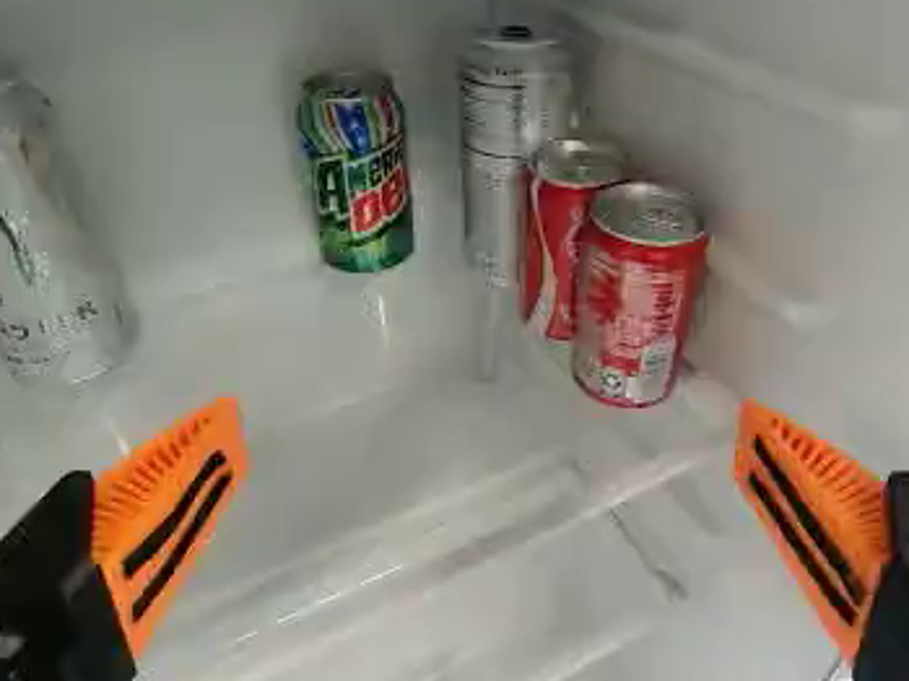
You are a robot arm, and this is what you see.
To centre the larger silver can near (11, 235) in the next shot, should the wrist yaw left or right?
Options: left | right
-> left
An instruction says 'move ___ from the larger silver can near (11, 235) to reach the green can near (359, 175)' in the camera's view. Which word would make it wrong, left or right?
Options: right | left
-> left
If the camera were centred on the tall silver can near (512, 149) and should pan to centre the green can near (359, 175), which pan direction would be an error, right or left?
Options: left | right
-> right
